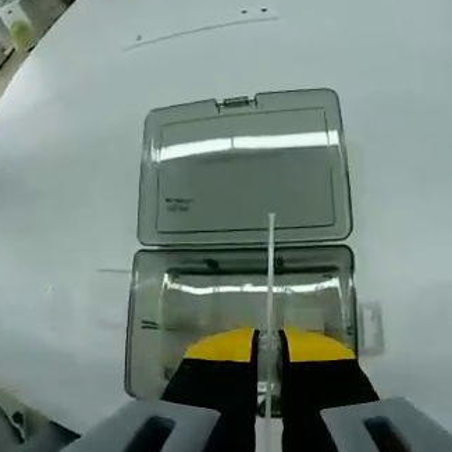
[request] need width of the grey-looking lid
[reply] It's about 11.6cm across.
